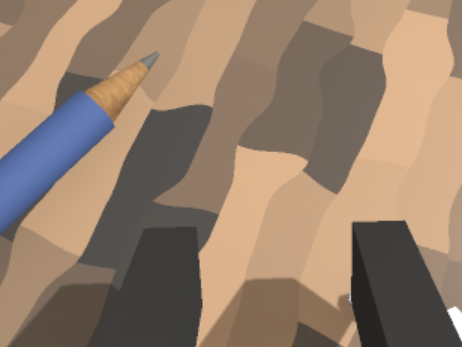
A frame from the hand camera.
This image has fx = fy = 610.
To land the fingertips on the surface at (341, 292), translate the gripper 17mm right, 15mm down and 10mm forward.
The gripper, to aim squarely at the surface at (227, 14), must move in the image up.
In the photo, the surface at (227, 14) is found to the left of the gripper.
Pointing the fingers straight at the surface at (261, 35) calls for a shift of 3mm left and 39mm up.
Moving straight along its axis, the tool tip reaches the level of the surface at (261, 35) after 70mm.
